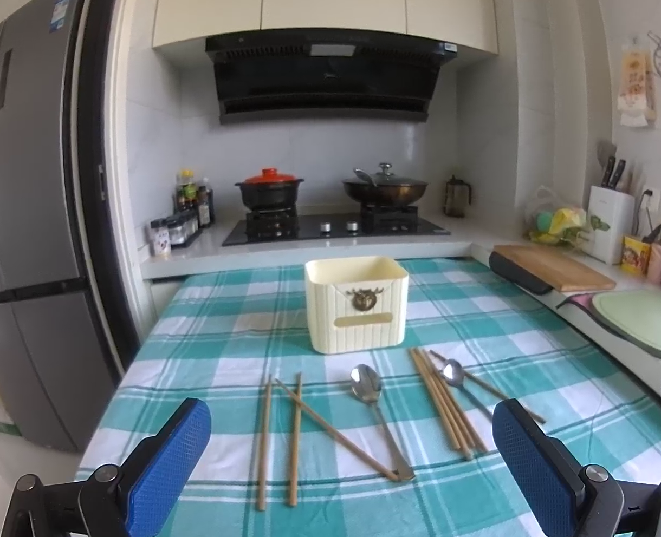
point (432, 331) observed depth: 23.1 in.
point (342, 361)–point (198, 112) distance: 49.7 in.
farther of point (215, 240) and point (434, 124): Point (434, 124).
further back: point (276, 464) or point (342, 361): Point (342, 361).
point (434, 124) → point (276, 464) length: 59.1 in.
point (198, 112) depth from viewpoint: 49.6 in.
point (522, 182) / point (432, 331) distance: 31.1 in.
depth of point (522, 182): 40.4 in.
